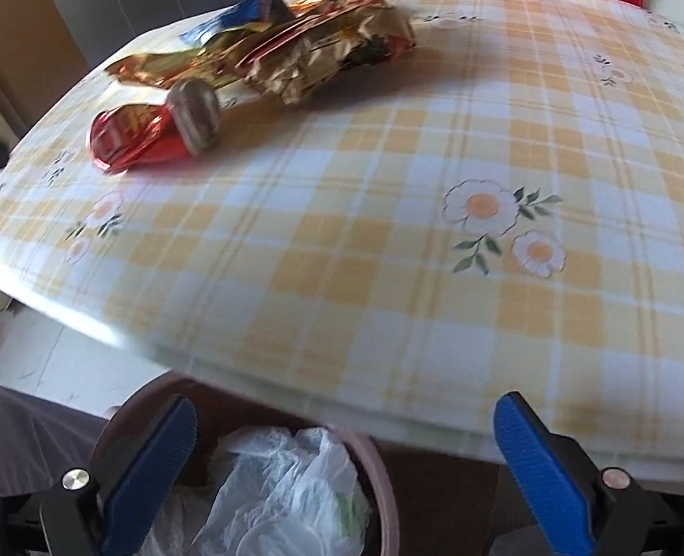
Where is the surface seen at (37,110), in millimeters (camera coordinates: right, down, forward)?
(-1001, -562, 909)

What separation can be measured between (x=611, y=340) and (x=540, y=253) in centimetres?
5.3

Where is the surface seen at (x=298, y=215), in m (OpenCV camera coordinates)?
(-0.024, -0.034, 0.209)

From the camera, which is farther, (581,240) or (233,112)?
(233,112)

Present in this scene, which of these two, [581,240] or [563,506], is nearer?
[563,506]

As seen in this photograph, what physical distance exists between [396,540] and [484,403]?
128mm

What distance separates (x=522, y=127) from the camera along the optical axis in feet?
0.717

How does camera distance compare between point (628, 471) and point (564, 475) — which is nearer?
point (564, 475)

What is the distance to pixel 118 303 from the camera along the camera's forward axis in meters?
0.203

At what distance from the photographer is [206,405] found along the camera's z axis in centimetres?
31.1

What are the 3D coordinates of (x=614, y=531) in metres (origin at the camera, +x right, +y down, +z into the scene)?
(0.051, 0.046, 0.048)

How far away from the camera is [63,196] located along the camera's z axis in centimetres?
29.9

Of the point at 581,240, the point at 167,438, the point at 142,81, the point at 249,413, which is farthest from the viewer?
the point at 249,413

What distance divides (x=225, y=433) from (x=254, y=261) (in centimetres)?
22.3

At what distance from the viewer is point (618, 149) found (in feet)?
0.641

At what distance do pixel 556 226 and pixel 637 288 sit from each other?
0.051 meters

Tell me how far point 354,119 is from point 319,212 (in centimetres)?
8.8

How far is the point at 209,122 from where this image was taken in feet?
0.841

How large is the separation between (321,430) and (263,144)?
231mm

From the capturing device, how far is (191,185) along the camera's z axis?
0.816ft

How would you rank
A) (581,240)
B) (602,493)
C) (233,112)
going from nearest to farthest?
(602,493) → (581,240) → (233,112)

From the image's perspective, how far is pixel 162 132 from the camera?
0.225 m

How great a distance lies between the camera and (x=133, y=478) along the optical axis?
0.069m
